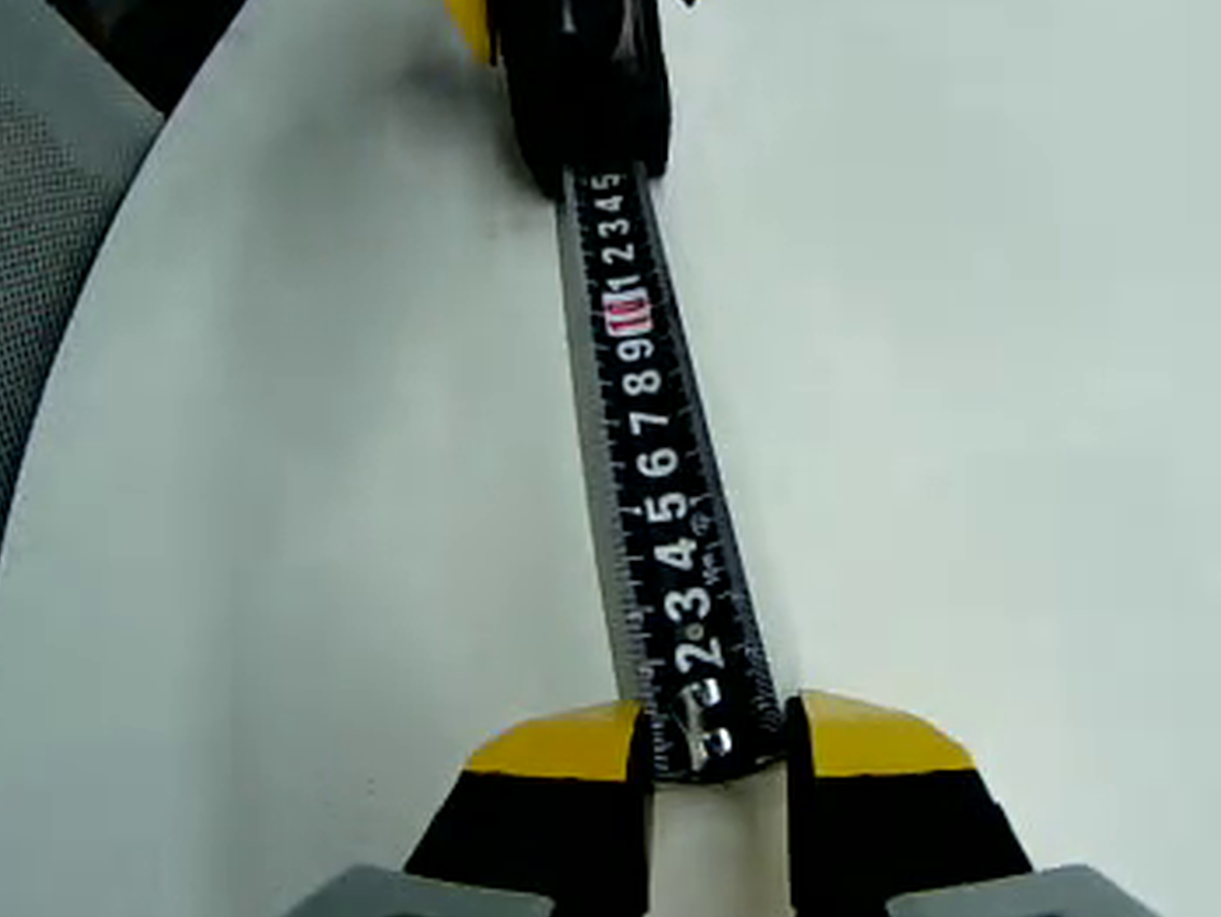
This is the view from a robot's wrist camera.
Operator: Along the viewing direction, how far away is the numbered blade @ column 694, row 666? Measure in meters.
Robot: That's 0.12 m.
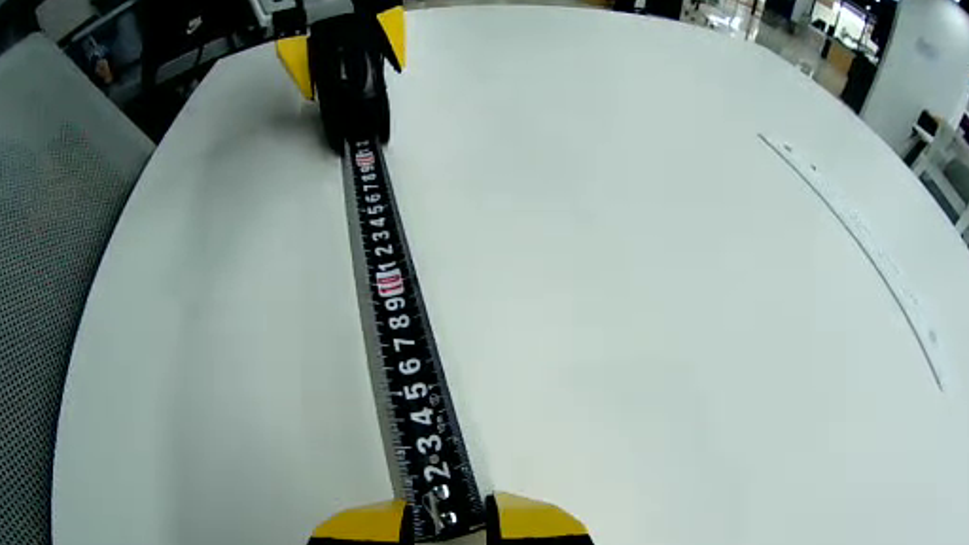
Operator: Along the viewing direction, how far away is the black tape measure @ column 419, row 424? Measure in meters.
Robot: That's 0.13 m.
